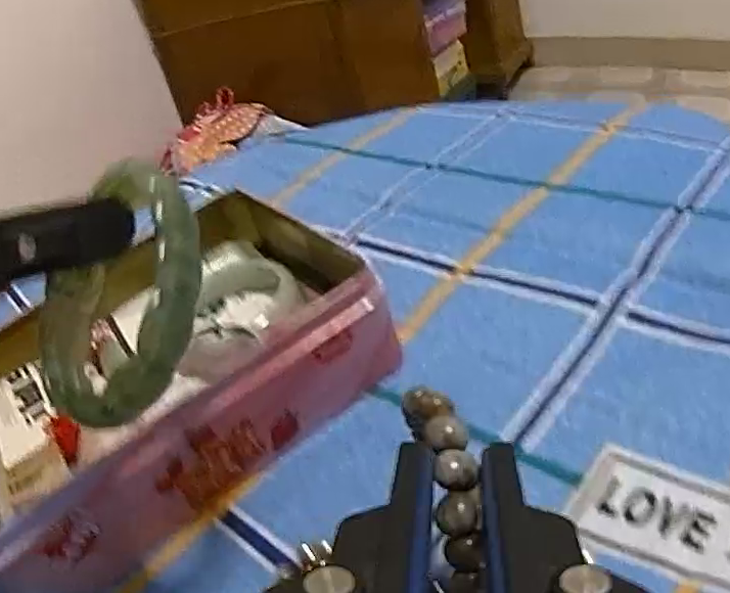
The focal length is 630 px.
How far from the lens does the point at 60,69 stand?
4.009 ft

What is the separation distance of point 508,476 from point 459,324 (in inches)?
6.71

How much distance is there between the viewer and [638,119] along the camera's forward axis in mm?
367

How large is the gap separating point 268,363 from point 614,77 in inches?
83.57

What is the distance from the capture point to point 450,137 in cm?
41.0

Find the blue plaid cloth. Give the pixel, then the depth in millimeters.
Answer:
[671,322], 228 millimeters

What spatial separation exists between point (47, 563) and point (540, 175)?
0.310 m

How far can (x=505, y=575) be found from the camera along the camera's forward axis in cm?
7.9

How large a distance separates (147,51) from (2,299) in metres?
1.219

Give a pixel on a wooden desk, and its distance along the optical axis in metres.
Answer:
(323, 15), 1.182 metres

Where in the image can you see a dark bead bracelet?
(456, 475)

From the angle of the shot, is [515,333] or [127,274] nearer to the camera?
[515,333]

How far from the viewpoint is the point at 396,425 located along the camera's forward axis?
9.40 inches

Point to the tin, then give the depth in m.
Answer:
(200, 465), 0.221 m

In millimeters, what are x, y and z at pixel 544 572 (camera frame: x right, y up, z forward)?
(24, -39, 79)

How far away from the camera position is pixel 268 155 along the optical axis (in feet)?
1.528

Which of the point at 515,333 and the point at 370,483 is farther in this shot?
the point at 515,333

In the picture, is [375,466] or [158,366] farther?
[375,466]

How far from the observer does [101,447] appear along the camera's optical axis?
27.0cm

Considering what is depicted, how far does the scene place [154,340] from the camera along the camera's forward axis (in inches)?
5.76

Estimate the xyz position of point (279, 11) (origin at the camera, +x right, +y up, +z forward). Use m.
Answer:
(-0.192, 0.594, 1.217)
